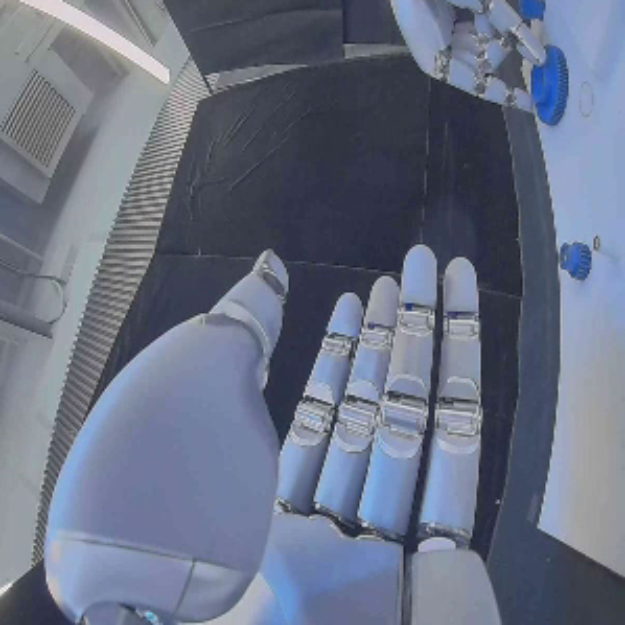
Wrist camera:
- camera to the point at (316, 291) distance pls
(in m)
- Roughly 0.805 m from the viewpoint.
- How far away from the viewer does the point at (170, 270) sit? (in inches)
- Looks like 39.5 in.
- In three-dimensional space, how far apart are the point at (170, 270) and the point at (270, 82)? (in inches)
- Looks like 31.9 in.
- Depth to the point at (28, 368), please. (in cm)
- Around 125.1 cm.
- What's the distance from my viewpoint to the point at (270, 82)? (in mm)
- Around 1132 mm.
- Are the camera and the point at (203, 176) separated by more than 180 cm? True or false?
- False
